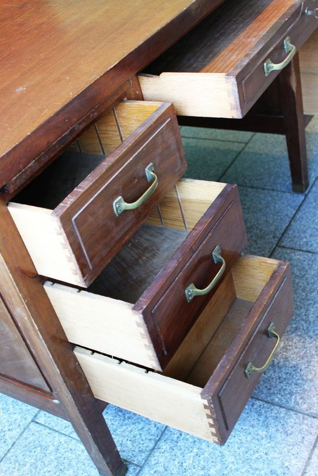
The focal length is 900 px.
So how far away from us is the wooden desk leg at (294,123) in this picture?
Answer: 9.1 ft or so.
How far back from the lens is pixel (213,396)?
Answer: It's 6.0 ft away.
Guess how far pixel (229,97) is from the lens.
Answer: The depth is 6.3 ft.
Tell me the distance between the camera and pixel (160,391).
Answer: About 6.2 ft from the camera.
Could you work out the distance between the wooden desk leg at (294,123) and pixel (213,396)?
Answer: Around 4.0 ft.
Looking at this photo, what's the depth of pixel (293,20)?
Answer: Looks like 7.1 ft.
